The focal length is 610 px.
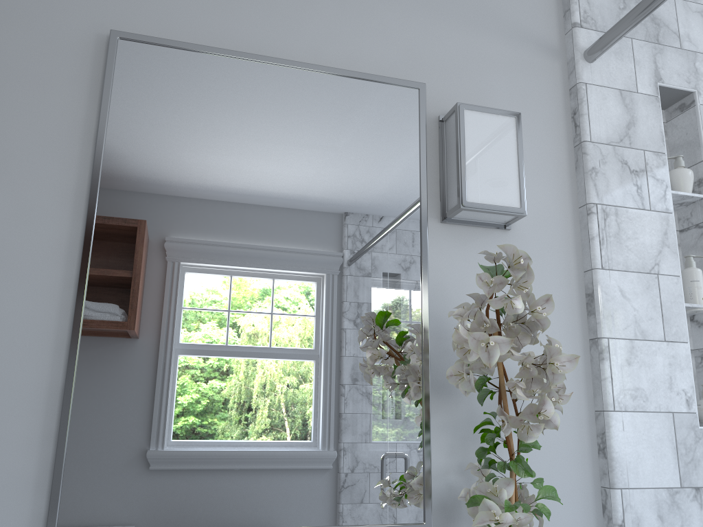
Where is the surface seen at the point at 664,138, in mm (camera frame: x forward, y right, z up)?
(4834, 2488, 995)

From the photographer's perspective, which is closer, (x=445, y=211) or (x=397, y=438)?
(x=397, y=438)

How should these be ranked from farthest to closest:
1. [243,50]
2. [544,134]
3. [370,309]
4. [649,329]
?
[649,329] → [544,134] → [243,50] → [370,309]

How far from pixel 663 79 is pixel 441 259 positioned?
4573mm

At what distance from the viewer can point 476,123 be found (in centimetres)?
137

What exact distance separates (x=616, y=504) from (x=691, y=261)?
3.65 metres

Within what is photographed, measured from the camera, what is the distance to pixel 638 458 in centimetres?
390

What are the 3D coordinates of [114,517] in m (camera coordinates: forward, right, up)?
(1.05, -0.41, -0.44)

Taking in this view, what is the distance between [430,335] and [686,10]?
5054mm

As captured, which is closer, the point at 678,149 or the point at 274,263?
the point at 274,263

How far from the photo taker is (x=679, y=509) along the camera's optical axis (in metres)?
3.57

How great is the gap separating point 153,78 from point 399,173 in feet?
1.82

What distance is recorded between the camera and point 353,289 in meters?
1.26

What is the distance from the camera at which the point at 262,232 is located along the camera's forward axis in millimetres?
1236

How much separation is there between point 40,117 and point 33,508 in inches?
28.5

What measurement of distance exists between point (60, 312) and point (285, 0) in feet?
2.78

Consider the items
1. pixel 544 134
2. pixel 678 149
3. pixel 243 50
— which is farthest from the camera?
pixel 678 149

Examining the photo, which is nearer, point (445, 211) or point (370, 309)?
point (370, 309)

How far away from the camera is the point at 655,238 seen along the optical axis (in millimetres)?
4583

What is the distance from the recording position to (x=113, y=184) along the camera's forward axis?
1176 mm

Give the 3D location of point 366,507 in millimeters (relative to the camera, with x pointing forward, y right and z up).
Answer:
(1166, 28, -467)

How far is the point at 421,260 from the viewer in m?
1.32

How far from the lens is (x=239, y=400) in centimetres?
115
